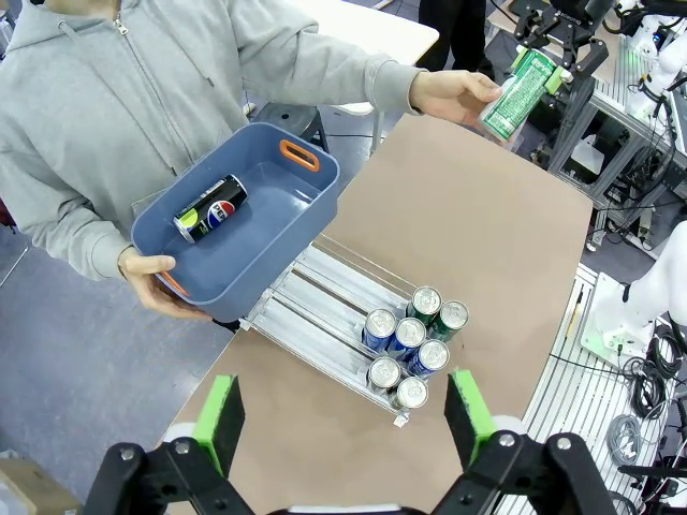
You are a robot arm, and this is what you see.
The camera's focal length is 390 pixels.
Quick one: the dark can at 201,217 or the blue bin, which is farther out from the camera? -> As for the blue bin and the dark can at 201,217, the farther away is the blue bin.
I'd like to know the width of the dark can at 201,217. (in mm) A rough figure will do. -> The estimated width of the dark can at 201,217 is 53 millimeters.
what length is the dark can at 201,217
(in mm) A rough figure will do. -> Physically, the dark can at 201,217 is about 117 millimeters in length.
